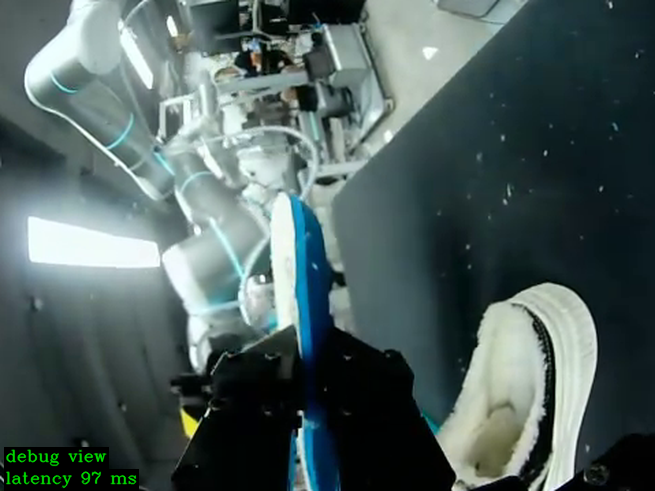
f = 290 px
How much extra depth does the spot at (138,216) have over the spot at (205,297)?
by 3.14 m
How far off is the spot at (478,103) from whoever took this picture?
Approximately 0.18 m.
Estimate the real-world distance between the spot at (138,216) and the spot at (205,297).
About 4.06 m apart.
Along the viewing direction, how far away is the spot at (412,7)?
It's 1.07 m away.
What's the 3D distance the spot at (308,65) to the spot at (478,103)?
Somewhere around 1.86 m.
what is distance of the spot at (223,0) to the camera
Somewhere near 1.32 m.
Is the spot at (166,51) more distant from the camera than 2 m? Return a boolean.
true
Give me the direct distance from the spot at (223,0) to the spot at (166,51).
They're about 4.34 m apart.
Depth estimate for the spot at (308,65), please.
It's about 1.66 m away.
